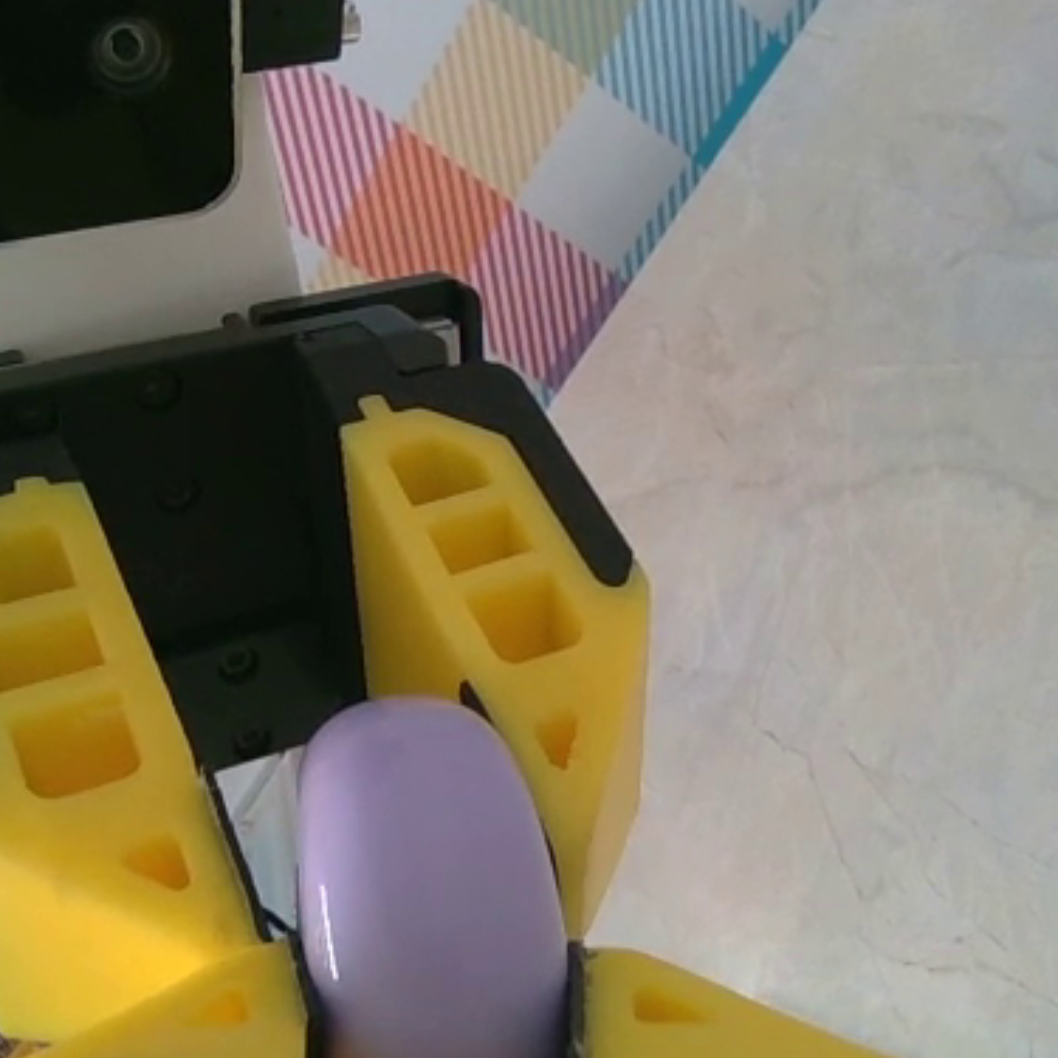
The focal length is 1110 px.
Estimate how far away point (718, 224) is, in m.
0.627
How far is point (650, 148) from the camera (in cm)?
71.5
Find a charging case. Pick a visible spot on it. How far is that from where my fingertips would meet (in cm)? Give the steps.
Where the fingertips would meet: at (447, 1014), depth ≈ 9.3 cm
Charging case: at (430, 935), depth ≈ 7.8 cm
Ahead = object depth - fingertip depth = 7.8 - 9.3 = -1.5 cm
Right of the fingertips ≈ -0.1 cm
Down from the fingertips ≈ -1.1 cm
Straight-line distance = √(ahead² + right² + down²) = √((-1.5)² + (-0.1)² + (-1.1)²) = 1.9 cm
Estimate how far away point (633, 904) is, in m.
0.447
